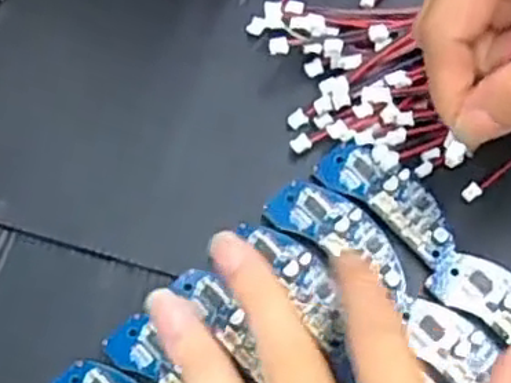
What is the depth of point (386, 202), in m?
0.32
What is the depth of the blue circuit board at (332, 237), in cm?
31.4
